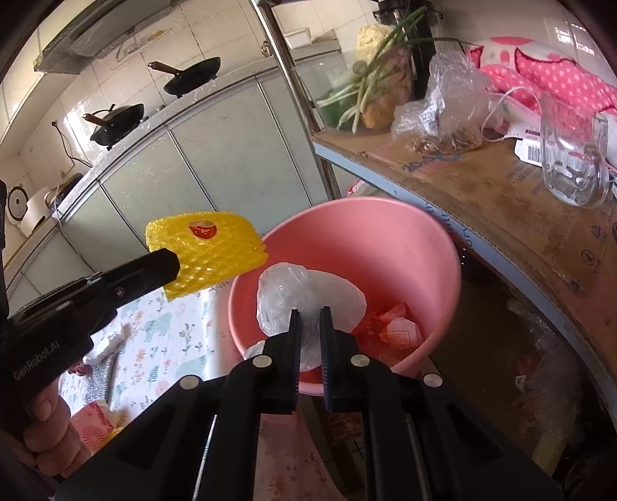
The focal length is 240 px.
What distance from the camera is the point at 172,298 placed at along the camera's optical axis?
0.120 meters

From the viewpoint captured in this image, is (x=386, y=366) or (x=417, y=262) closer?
(x=386, y=366)

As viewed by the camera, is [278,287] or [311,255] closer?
[278,287]

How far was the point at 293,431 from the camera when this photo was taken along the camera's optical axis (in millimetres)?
182

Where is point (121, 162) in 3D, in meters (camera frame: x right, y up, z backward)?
(-0.763, 0.375, -0.685)

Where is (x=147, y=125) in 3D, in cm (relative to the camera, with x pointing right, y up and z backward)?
(-61.5, 49.4, -64.8)

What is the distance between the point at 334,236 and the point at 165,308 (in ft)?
0.839

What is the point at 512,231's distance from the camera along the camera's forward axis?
133 mm

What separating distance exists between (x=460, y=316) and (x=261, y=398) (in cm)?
51.0

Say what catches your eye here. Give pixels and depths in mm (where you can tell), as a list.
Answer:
- clear plastic bag (305,297)
- pink bucket (444,247): 191 mm

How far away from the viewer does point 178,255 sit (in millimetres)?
122

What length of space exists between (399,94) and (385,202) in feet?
0.721

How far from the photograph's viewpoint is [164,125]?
2.254 ft

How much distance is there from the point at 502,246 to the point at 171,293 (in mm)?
230

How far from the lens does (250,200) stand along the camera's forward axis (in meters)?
1.006

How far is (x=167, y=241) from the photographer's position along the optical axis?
124 millimetres

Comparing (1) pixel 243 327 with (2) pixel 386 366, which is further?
(1) pixel 243 327

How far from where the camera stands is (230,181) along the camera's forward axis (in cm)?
92.6
